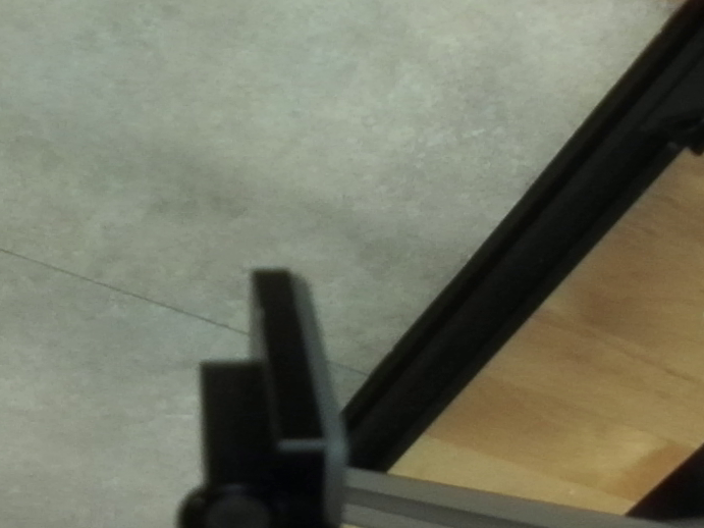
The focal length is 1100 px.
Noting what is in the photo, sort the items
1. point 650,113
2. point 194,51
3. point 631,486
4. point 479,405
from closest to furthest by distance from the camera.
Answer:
point 194,51 < point 650,113 < point 479,405 < point 631,486

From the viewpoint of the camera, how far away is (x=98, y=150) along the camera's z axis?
32.5 cm

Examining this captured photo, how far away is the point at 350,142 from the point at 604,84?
0.078 m

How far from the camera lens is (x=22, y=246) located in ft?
1.120

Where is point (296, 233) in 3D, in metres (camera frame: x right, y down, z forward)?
(-0.018, -0.010, 0.360)

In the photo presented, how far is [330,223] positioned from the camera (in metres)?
0.360

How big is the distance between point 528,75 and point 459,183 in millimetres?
41

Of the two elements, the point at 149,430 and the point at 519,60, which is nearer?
the point at 519,60

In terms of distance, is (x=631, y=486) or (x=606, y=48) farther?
(x=631, y=486)

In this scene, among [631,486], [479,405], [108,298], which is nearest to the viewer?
[108,298]

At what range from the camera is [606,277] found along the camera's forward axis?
40.2 cm

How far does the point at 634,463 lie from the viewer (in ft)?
1.545

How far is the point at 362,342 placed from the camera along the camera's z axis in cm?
39.6

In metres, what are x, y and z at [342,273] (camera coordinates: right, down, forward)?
(-0.004, 0.003, 0.374)

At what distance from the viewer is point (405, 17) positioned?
12.58 inches

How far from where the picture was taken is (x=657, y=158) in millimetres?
342

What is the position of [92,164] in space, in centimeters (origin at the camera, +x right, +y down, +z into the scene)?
(-7.9, -3.0, 32.8)

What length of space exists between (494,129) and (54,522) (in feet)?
0.754

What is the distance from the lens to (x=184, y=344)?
380 mm

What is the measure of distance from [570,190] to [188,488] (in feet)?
0.614

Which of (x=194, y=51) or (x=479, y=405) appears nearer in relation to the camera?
(x=194, y=51)

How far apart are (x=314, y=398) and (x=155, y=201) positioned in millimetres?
229
